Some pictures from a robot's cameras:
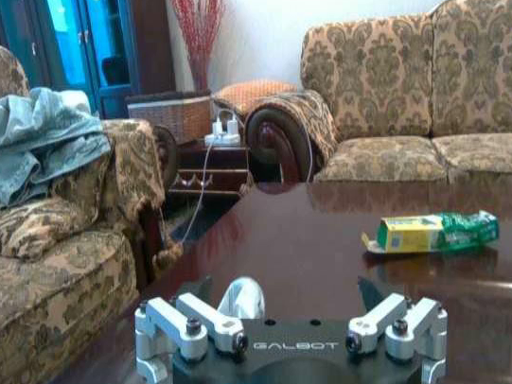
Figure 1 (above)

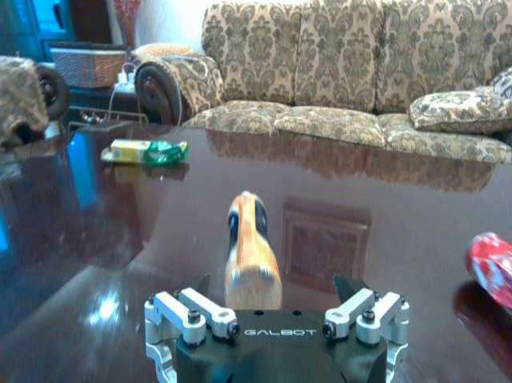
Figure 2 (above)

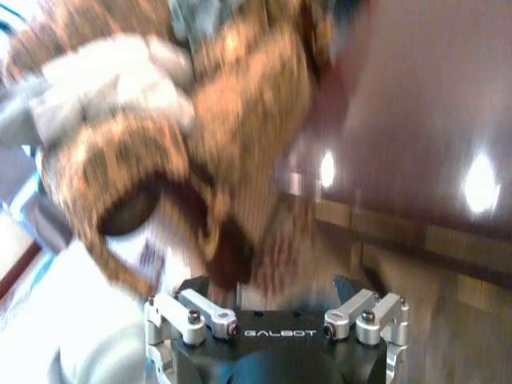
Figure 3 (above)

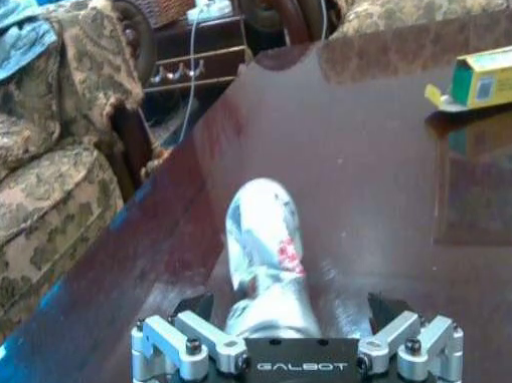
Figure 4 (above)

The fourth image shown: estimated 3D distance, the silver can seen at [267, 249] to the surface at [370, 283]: 0.3 ft
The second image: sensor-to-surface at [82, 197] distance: 1.9 ft
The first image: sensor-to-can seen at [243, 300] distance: 1.2 ft
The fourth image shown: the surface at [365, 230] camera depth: 0.9 ft
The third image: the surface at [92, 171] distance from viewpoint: 1.8 ft
